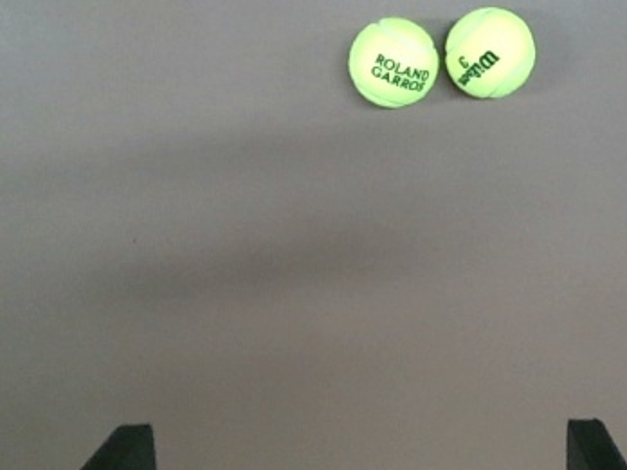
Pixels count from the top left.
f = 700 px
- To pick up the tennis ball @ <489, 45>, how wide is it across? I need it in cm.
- ~6.3 centimetres.
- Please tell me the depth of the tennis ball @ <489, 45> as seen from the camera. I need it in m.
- ~0.500 metres.
